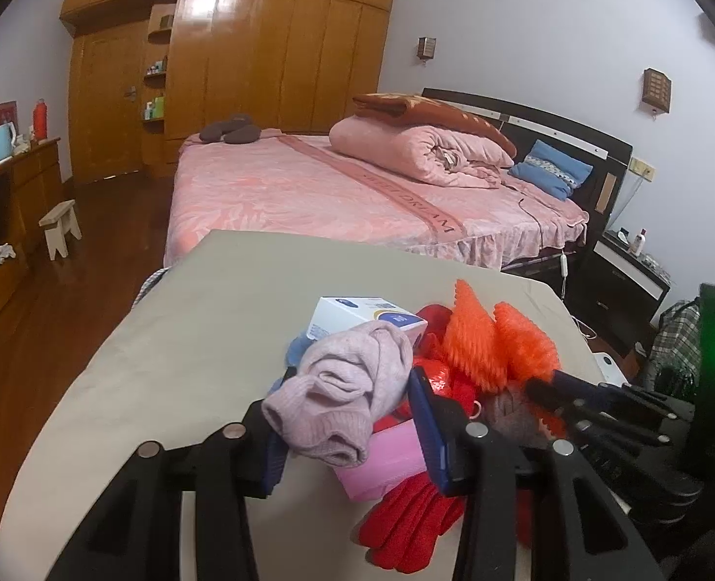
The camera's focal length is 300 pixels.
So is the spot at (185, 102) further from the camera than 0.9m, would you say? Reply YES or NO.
YES.

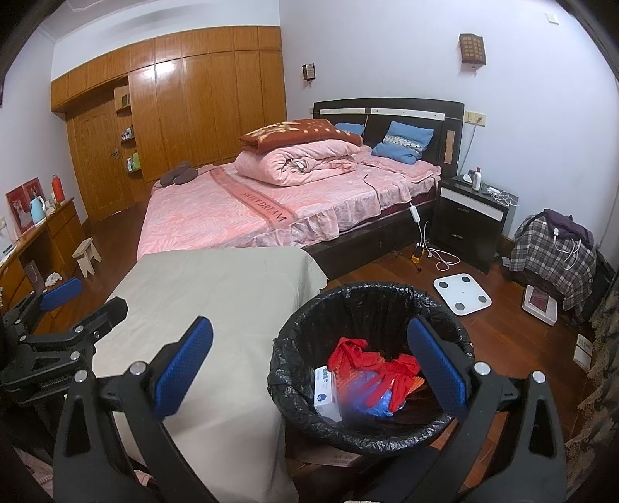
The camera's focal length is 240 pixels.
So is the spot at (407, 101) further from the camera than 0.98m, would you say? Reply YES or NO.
YES.

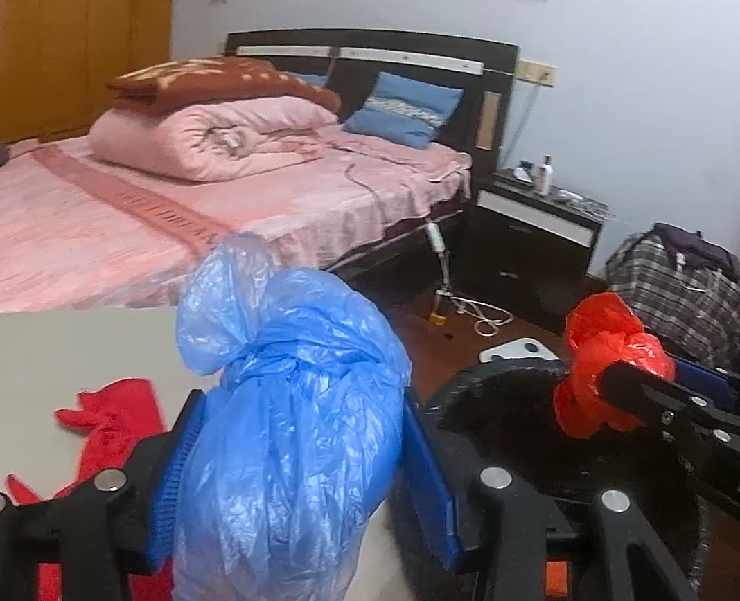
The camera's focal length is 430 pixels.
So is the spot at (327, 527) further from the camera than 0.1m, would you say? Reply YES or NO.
NO.

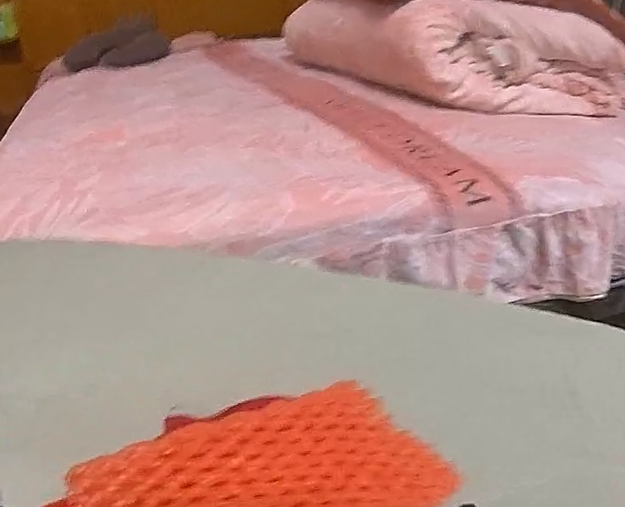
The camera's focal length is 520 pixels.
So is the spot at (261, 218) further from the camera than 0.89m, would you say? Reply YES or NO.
NO.

